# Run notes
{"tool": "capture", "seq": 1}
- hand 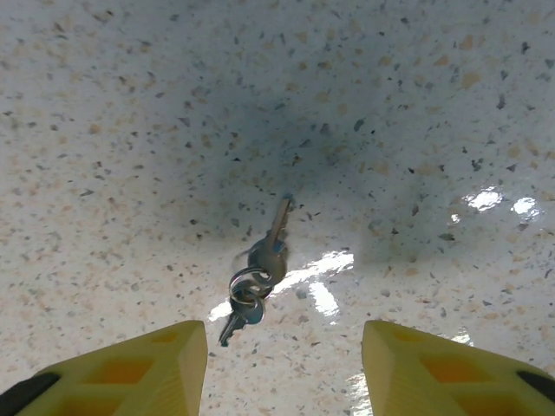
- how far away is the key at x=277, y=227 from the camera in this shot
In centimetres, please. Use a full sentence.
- The photo places the key at x=277, y=227 at a depth of 10.9 centimetres.
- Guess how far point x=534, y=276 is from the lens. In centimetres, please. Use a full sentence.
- In this image, the depth of point x=534, y=276 is roughly 10.3 centimetres.
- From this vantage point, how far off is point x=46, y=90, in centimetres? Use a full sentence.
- Along the camera's viewing axis, point x=46, y=90 is 10.4 centimetres out.
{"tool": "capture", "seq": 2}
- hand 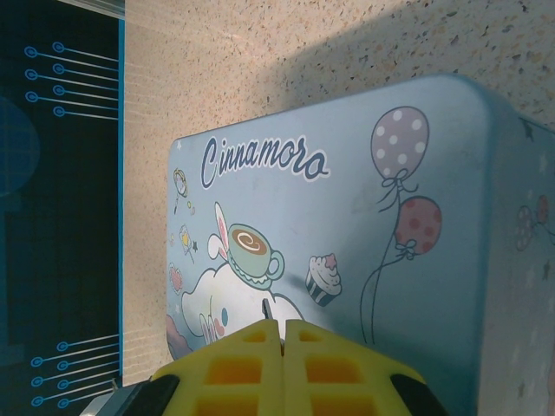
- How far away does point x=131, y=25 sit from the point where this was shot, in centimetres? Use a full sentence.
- Point x=131, y=25 is at a depth of 54.5 centimetres.
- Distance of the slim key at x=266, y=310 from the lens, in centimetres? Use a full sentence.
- The slim key at x=266, y=310 sits 11.9 centimetres from the camera.
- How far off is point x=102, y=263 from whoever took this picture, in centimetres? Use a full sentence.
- From the look of it, point x=102, y=263 is 65.3 centimetres from the camera.
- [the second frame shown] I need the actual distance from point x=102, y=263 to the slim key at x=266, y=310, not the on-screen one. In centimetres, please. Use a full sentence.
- The estimated distance from the slim key at x=266, y=310 to point x=102, y=263 is 63.4 centimetres.
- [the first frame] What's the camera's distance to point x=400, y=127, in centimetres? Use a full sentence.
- From the lens, point x=400, y=127 is about 9.3 centimetres away.
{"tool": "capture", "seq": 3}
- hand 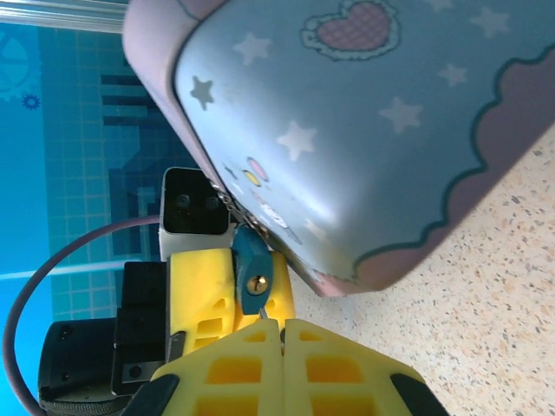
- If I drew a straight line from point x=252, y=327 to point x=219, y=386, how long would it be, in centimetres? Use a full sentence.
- The direct distance between point x=252, y=327 and point x=219, y=386 works out to 2.4 centimetres.
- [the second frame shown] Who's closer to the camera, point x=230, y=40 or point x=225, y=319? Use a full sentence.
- The nearer to the camera, of point x=230, y=40 and point x=225, y=319, is point x=225, y=319.
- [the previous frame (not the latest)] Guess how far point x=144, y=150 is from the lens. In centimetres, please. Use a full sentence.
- From the lens, point x=144, y=150 is about 49.1 centimetres away.
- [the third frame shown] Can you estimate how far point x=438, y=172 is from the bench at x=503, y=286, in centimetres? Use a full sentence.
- The bench at x=503, y=286 and point x=438, y=172 sit about 17.6 centimetres from each other.
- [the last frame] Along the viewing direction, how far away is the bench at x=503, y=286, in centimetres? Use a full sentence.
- Measured from the camera, the bench at x=503, y=286 is 19.2 centimetres away.
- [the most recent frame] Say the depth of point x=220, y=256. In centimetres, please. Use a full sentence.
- From the look of it, point x=220, y=256 is 13.3 centimetres from the camera.
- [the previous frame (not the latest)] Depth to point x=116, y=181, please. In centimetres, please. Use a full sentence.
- Along the camera's viewing axis, point x=116, y=181 is 65.7 centimetres out.
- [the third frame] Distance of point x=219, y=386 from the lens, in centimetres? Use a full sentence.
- From the lens, point x=219, y=386 is about 6.0 centimetres away.
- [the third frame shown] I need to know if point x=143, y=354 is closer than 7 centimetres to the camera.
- no
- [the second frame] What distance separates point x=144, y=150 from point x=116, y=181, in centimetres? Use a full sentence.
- The real-world distance between point x=144, y=150 and point x=116, y=181 is approximately 20.7 centimetres.
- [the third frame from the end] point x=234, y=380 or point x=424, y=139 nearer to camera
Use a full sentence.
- Comparing point x=234, y=380 and point x=424, y=139, the smaller distance from the camera belongs to point x=424, y=139.
